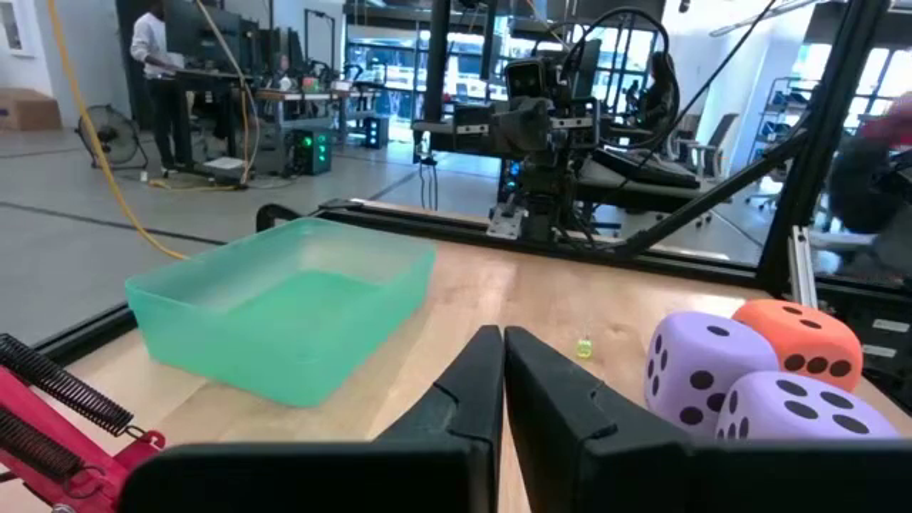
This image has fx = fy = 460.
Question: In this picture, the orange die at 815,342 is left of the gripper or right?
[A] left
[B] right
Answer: B

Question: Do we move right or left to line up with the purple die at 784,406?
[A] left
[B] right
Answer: B

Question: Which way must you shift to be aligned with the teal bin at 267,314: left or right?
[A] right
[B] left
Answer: B

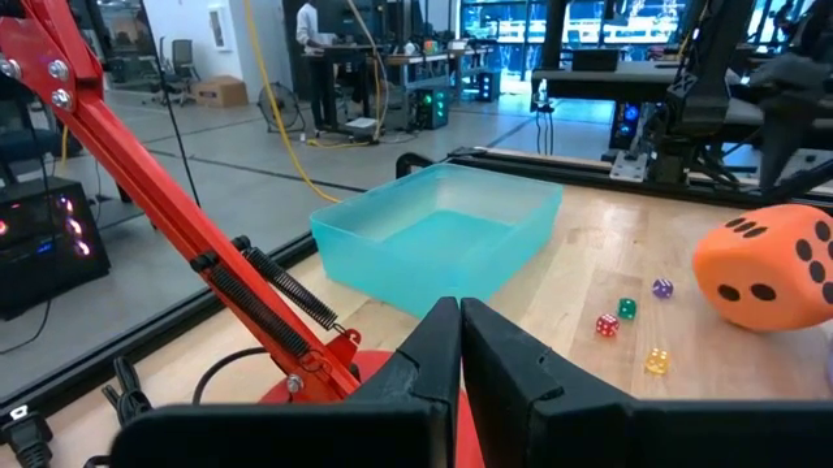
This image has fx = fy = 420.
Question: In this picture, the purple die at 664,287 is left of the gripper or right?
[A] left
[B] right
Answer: B

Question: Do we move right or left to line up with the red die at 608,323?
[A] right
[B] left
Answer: A

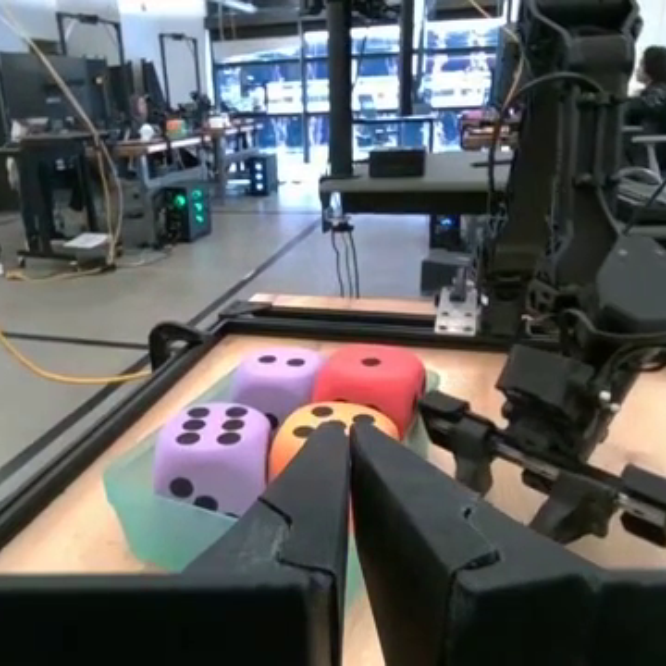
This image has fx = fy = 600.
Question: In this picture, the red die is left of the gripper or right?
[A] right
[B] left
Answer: A

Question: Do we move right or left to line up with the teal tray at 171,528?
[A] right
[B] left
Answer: B

